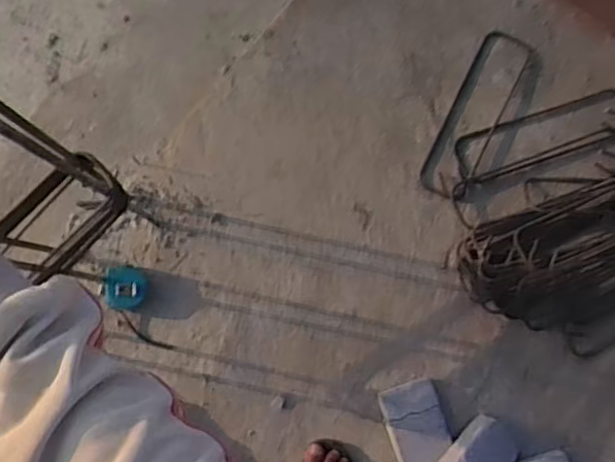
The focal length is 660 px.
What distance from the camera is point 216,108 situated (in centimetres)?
130.4

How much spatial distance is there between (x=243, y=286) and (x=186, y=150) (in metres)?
0.291

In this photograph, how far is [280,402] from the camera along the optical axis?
48.55 inches

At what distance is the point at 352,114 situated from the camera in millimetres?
1295

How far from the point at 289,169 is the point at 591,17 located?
0.672 metres

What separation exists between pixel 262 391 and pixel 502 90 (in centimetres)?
74.5

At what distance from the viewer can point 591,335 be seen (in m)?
1.265

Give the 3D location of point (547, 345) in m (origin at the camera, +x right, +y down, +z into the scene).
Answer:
(0.444, 0.213, 1.249)

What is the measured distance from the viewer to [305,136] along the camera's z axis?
50.84 inches

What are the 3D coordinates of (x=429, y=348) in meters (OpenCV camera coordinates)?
(0.228, 0.220, 1.258)

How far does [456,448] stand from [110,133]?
0.884m

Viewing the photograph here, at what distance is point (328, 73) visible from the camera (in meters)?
1.311

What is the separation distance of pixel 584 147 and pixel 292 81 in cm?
58.5

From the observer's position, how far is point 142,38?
4.407 ft

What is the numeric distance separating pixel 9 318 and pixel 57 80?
44.54 inches

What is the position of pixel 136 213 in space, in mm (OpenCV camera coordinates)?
(-331, -33, 1267)

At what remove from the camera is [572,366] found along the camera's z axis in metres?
1.249

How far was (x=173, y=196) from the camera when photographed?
1.274m
